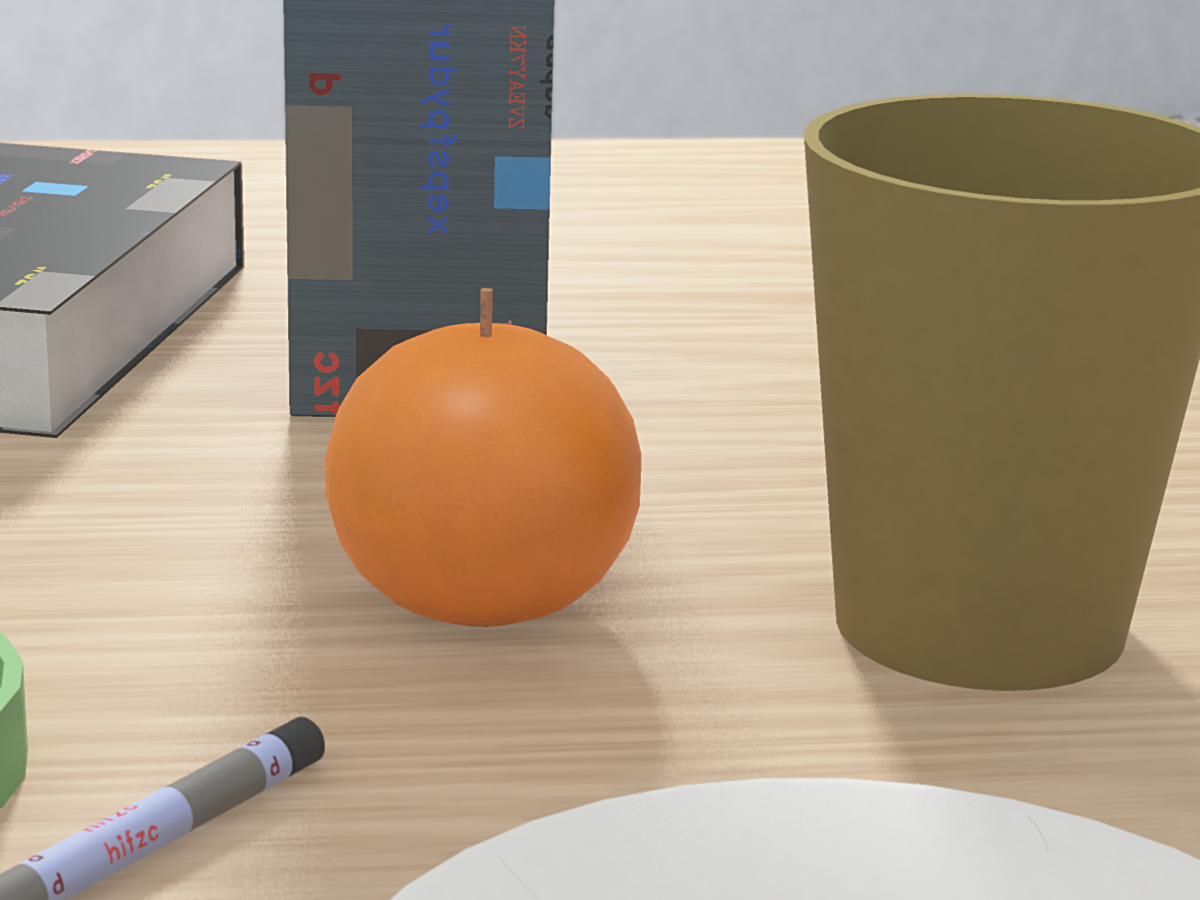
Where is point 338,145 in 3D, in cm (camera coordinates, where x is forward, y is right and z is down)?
(63.7, -6.6, -7.7)

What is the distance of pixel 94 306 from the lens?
2.189ft

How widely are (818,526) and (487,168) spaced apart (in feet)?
0.41

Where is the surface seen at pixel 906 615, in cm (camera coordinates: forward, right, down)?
(52.5, 6.4, 3.4)

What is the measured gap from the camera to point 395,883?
0.45 meters

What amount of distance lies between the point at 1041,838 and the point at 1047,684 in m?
0.10

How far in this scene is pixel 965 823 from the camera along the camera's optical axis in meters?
0.44

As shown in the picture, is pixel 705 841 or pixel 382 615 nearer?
pixel 705 841

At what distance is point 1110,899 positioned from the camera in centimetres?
42.1

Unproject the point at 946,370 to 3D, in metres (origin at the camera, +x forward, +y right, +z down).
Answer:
(0.495, 0.068, -0.016)

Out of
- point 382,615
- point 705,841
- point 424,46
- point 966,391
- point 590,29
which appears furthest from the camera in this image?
point 590,29

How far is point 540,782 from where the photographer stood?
1.584 feet

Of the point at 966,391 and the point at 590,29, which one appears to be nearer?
the point at 966,391

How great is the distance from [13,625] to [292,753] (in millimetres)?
95

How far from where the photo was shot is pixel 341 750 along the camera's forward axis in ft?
1.62

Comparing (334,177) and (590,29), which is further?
(590,29)

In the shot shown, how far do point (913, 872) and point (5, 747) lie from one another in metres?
0.17

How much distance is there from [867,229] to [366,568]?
5.03 inches

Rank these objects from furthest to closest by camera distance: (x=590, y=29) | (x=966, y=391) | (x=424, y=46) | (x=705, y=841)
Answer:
1. (x=590, y=29)
2. (x=424, y=46)
3. (x=966, y=391)
4. (x=705, y=841)

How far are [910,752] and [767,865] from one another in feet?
0.25

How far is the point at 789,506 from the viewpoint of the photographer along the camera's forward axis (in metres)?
0.62

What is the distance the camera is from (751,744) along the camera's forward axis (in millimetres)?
500

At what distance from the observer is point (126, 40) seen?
335.9 cm
